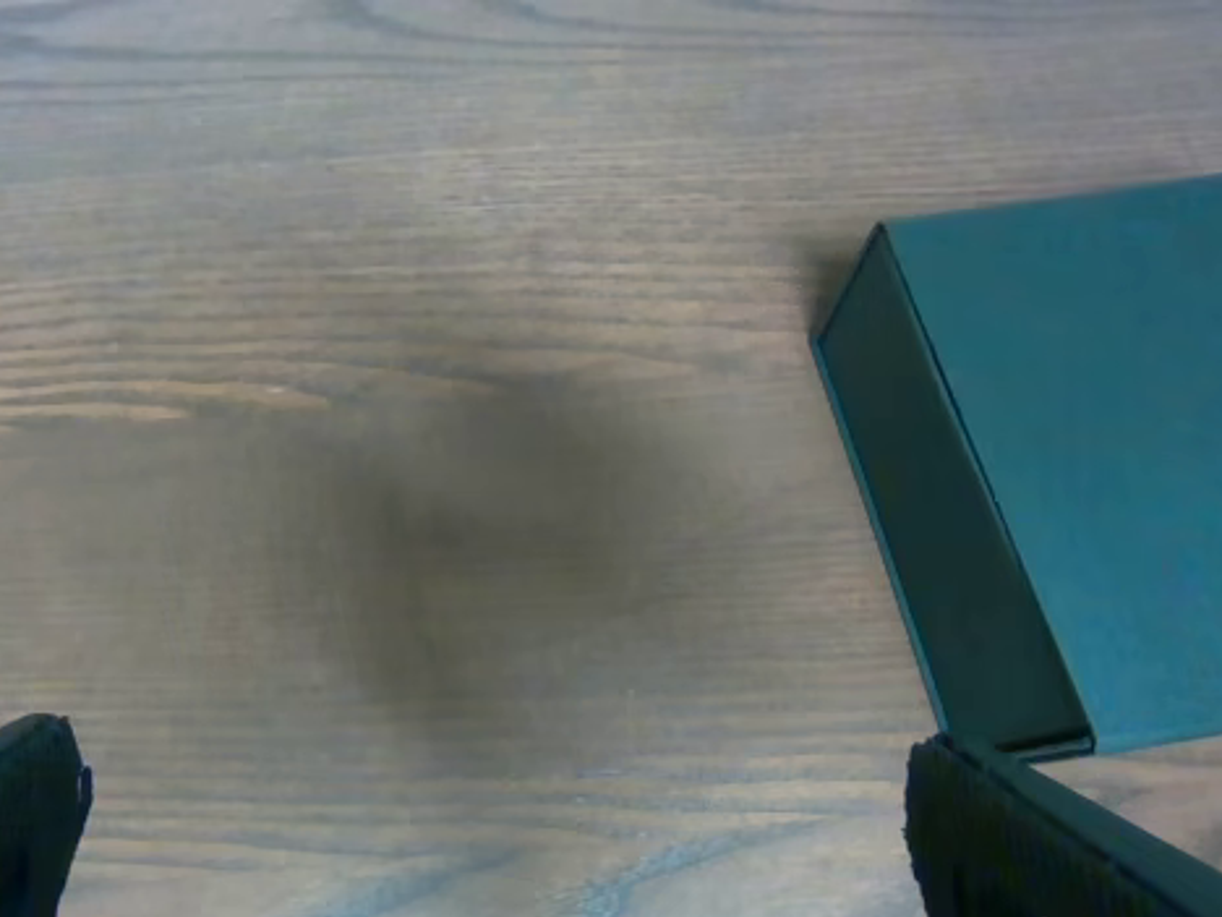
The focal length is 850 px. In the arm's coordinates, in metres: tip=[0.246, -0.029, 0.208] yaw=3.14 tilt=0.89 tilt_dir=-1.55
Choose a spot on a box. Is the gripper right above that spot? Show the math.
Box: pixel (1071, 343)
Spot straight below the gripper: (508, 838)
Offset right in the image ≈ 0.182 m
Offset up in the image ≈ 0.144 m
Image right, in the arm's axes = (cos(yaw), sin(yaw)) = (cos(3.14), sin(3.14)) = (-1.000, 0.002)
Image up, in the arm's axes = (-sin(yaw), cos(yaw)) = (-0.002, -1.000)
Move = offset right * image right + offset up * image up = 0.182 * (-1.000, 0.002) + 0.144 * (-0.002, -1.000) = (-0.182, -0.144) m
New position = tip + move = (0.246, -0.029) + (-0.182, -0.144) = (0.064, -0.173) m
Distance to move = sqrt((-0.182)^2 + (-0.144)^2) = 0.232 m
Lined up (within 0.02 m)? 0.232 >= 0.02, so no
